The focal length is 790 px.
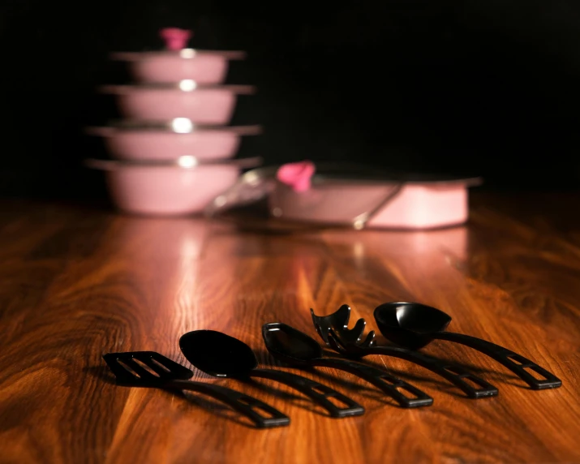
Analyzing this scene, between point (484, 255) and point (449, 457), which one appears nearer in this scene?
point (449, 457)

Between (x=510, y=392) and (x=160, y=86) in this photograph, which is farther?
(x=160, y=86)

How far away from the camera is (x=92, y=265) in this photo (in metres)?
1.28

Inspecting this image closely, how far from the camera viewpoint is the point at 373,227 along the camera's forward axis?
5.41 feet

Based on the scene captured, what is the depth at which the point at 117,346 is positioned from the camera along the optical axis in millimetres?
816

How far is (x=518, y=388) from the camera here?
0.67 metres

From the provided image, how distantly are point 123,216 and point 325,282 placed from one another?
0.89m

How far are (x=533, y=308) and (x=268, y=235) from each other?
71 cm

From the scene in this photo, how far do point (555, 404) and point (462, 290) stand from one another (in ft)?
1.55

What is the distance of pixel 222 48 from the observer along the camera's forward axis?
230cm

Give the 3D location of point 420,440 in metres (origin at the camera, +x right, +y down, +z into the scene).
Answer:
(0.09, 0.15, 0.56)

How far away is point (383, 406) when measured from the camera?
0.62m

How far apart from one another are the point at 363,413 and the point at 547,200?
5.57ft

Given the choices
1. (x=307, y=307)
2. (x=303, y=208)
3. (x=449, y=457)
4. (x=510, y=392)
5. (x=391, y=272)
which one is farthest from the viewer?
(x=303, y=208)

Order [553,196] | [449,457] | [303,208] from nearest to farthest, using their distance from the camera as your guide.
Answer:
1. [449,457]
2. [303,208]
3. [553,196]

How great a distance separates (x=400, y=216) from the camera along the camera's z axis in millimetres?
1634

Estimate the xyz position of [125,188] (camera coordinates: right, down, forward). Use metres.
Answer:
(-0.39, -0.10, 1.86)

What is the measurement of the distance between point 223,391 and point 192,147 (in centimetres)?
130

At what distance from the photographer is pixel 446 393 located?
653 millimetres

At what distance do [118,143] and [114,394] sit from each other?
4.18 feet

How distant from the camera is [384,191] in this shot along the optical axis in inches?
62.4

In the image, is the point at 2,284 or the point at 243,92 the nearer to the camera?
the point at 2,284

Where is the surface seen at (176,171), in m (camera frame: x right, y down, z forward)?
(-0.26, -0.14, 1.82)
